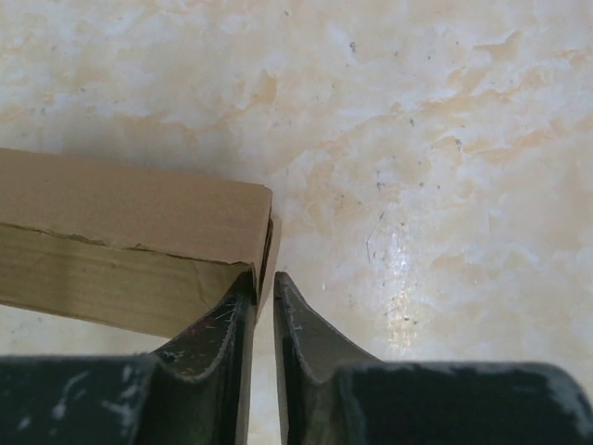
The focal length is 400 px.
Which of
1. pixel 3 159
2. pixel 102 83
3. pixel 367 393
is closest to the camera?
pixel 367 393

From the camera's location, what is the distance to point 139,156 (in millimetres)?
240

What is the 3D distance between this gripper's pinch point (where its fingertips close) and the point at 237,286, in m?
0.026

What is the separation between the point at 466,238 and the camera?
9.49 inches

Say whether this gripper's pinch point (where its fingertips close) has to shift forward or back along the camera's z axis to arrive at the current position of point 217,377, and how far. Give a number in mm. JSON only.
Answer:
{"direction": "back", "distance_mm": 89}

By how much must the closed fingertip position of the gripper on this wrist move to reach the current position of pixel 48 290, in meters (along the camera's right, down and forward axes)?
(-0.085, 0.005, 0.003)

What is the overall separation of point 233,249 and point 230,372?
5.8 cm

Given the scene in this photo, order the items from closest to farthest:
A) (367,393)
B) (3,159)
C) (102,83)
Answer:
(367,393) → (3,159) → (102,83)

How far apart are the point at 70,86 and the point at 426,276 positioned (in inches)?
9.66

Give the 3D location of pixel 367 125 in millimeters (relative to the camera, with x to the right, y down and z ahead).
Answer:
(42, -57, 240)

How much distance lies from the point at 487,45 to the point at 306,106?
0.366ft

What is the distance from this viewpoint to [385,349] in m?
0.242

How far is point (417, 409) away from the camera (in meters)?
0.031

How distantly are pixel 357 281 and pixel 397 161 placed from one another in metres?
0.075

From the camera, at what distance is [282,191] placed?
0.789 feet

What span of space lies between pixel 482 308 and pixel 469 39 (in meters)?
0.158

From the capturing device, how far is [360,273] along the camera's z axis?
241 millimetres

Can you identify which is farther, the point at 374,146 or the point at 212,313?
the point at 374,146

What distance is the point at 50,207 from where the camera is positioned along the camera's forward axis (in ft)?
0.423

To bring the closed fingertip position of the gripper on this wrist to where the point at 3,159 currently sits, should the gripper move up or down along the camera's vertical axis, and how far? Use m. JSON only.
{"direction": "up", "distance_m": 0.045}

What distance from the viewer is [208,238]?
0.428 ft

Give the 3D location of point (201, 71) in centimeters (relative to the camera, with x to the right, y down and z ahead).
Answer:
(-5.7, -9.1, 23.9)

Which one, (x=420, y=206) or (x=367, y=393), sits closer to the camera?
(x=367, y=393)

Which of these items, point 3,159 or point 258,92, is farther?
point 258,92

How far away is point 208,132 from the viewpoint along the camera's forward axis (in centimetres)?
24.0

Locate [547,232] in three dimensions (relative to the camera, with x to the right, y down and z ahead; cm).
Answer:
(14.7, 0.6, 24.1)

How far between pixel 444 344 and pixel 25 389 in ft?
0.805
